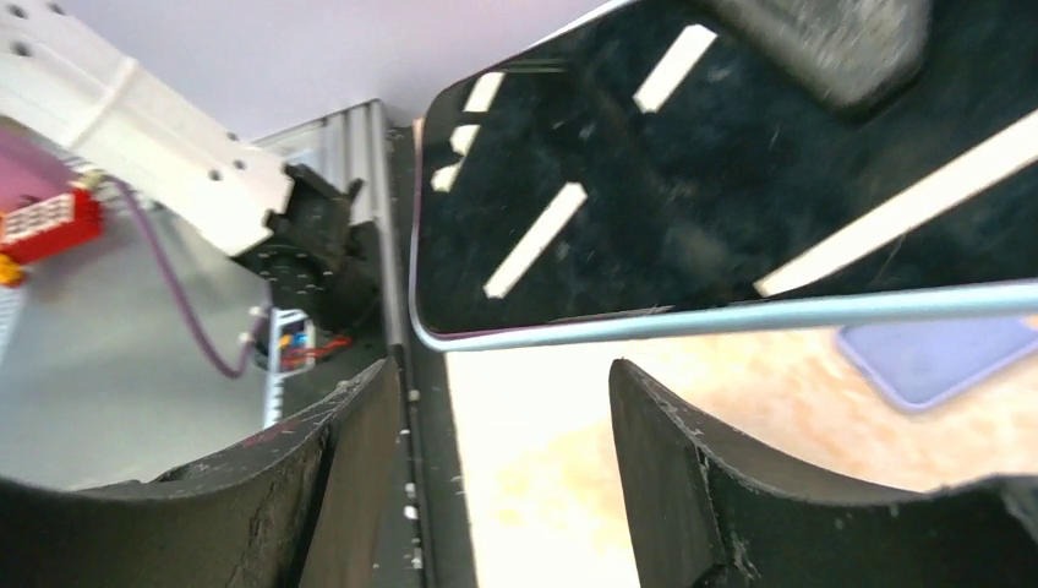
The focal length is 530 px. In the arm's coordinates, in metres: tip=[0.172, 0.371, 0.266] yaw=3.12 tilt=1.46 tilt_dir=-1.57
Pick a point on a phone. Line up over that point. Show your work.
Phone: pixel (657, 199)
Spot straight below the gripper: (505, 370)
Offset right in the picture ≈ 0.042 m
Offset up in the picture ≈ 0.006 m
Picture right, in the arm's axes = (cos(yaw), sin(yaw)) = (cos(3.12), sin(3.12)) = (-1.000, 0.022)
Picture up, in the arm's axes = (-sin(yaw), cos(yaw)) = (-0.022, -1.000)
Move = offset right * picture right + offset up * picture up = 0.042 * (-1.000, 0.022) + 0.006 * (-0.022, -1.000) = (-0.042, -0.005) m
Goal = tip + move = (0.172, 0.371) + (-0.042, -0.005) = (0.130, 0.366) m
Distance to move = sqrt((-0.042)^2 + (-0.005)^2) = 0.042 m
Already lined up (within 0.02 m)? 0.042 >= 0.02, so no
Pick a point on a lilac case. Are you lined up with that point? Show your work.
Lilac case: pixel (921, 360)
Spot straight below the gripper: (505, 370)
Offset right in the picture ≈ 0.237 m
Offset up in the picture ≈ 0.096 m
Picture right, in the arm's axes = (cos(yaw), sin(yaw)) = (cos(3.12), sin(3.12)) = (-1.000, 0.022)
Picture up, in the arm's axes = (-sin(yaw), cos(yaw)) = (-0.022, -1.000)
Move = offset right * picture right + offset up * picture up = 0.237 * (-1.000, 0.022) + 0.096 * (-0.022, -1.000) = (-0.239, -0.091) m
Goal = tip + move = (0.172, 0.371) + (-0.239, -0.091) = (-0.067, 0.280) m
Distance to move = sqrt((-0.239)^2 + (-0.091)^2) = 0.256 m
Lined up (within 0.02 m)? 0.256 >= 0.02, so no
